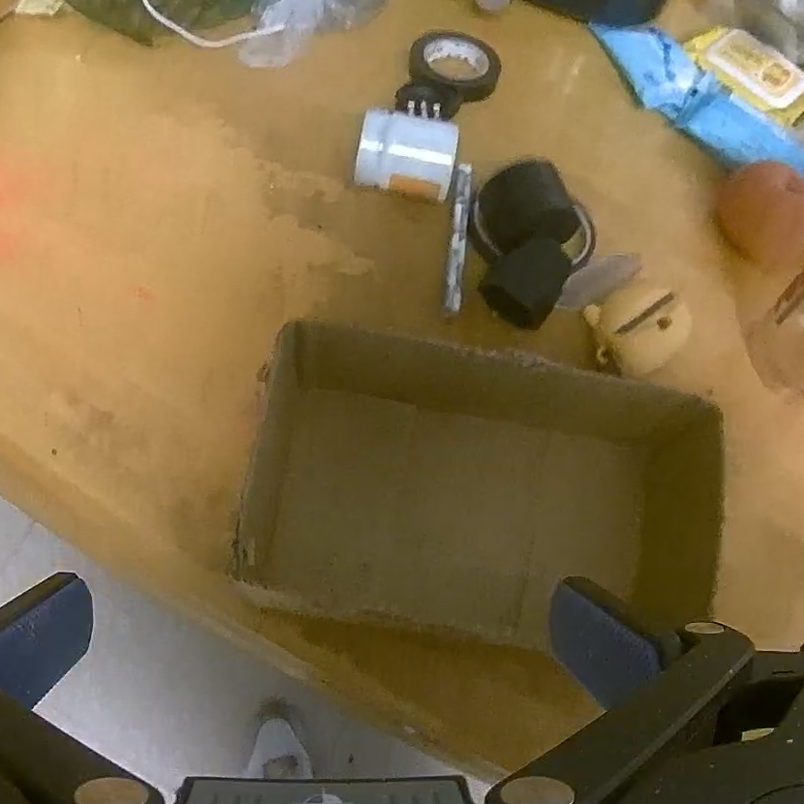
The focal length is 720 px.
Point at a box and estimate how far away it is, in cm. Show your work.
Pixel: (422, 481)
Endpoints: (463, 634), (508, 354)
Apparent span = √((508 − 463)² + (634 − 354)²) = 284 px
True span ≈ 14.7 cm
Depth = focal length × true span / apparent span = 720 × 14.7 / 284 = 37.3 cm
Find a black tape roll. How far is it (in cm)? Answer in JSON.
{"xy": [449, 57], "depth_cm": 52.7}
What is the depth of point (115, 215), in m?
0.459
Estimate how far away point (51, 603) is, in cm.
11.9
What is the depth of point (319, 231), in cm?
45.9
